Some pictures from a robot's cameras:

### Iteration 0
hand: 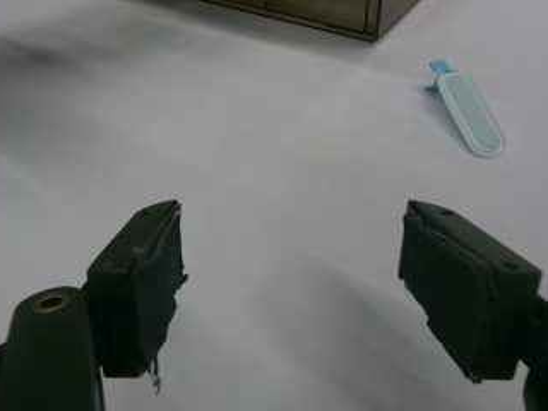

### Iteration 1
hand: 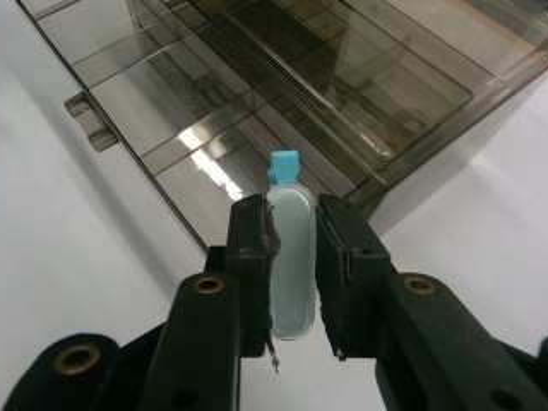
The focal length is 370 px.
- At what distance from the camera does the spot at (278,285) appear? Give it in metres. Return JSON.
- {"estimate_m": 0.100}
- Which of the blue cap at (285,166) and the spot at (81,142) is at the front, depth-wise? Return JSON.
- {"estimate": "blue cap at (285,166)"}
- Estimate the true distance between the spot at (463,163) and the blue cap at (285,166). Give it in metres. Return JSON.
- {"estimate_m": 0.202}
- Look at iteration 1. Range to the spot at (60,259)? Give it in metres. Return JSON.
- {"estimate_m": 0.225}
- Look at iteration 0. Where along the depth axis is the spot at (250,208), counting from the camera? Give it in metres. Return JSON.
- {"estimate_m": 0.153}
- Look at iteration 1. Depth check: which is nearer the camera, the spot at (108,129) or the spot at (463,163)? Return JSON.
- {"estimate": "spot at (108,129)"}
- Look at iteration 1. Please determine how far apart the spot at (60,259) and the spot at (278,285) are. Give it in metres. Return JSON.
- {"estimate_m": 0.184}
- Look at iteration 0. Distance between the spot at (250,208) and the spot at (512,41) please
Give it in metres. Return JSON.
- {"estimate_m": 0.169}
